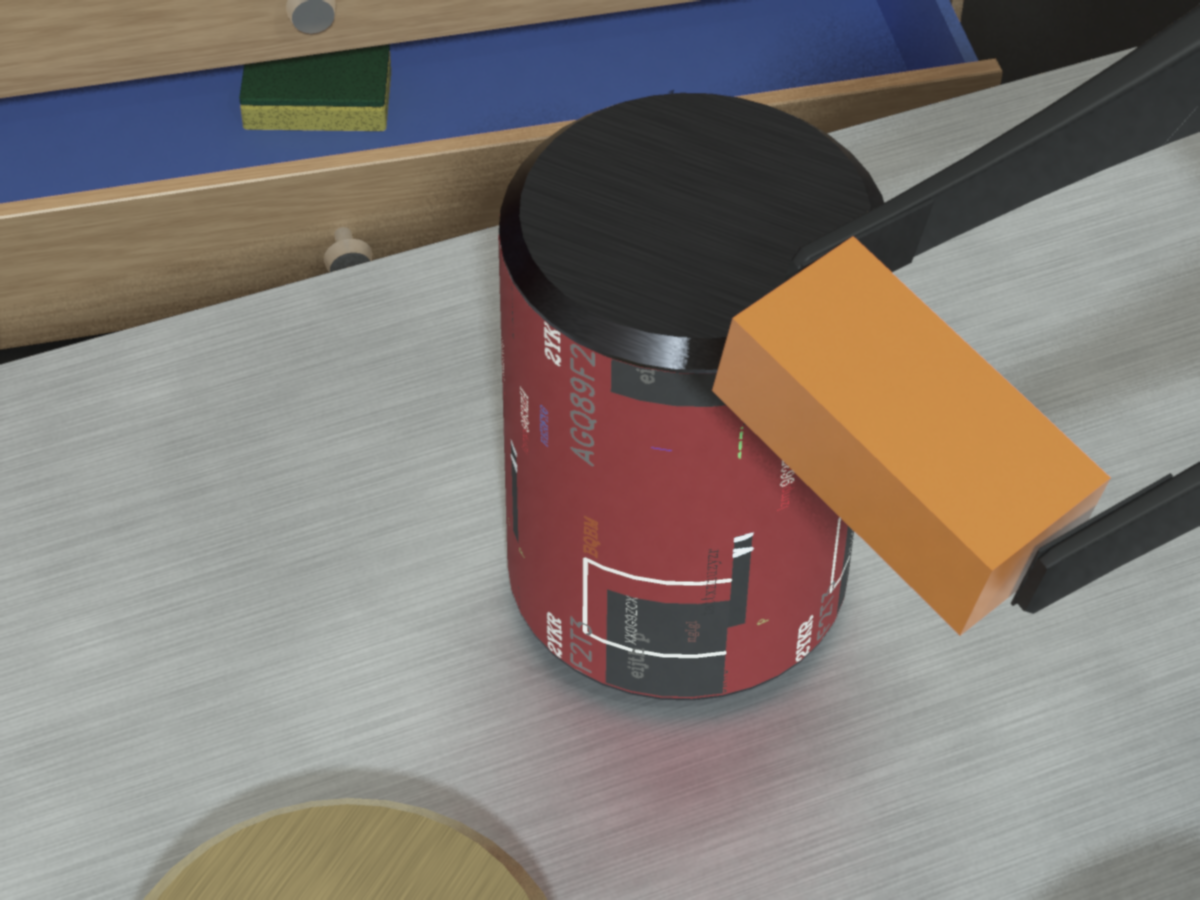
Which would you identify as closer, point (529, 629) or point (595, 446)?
point (595, 446)

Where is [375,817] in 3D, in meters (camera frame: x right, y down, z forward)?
(-0.042, 0.069, 0.498)

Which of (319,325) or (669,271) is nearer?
(669,271)

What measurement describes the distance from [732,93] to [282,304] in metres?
1.069

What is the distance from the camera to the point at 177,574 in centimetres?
58.0

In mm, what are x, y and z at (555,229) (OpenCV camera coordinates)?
(-8, -41, 494)

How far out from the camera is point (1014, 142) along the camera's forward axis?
0.417m

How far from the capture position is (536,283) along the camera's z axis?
0.487 metres

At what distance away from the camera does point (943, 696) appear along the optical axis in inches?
22.05

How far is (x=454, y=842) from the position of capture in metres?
0.495

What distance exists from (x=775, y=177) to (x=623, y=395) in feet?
0.177

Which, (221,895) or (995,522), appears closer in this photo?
(995,522)

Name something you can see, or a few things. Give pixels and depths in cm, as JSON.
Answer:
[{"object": "block", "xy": [905, 432], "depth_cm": 38.5}]

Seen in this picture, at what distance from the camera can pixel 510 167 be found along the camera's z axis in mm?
1508

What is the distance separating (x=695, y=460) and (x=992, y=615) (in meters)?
0.109

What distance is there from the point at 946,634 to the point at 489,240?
6.16 inches

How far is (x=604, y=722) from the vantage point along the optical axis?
0.555m

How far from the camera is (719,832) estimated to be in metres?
0.538
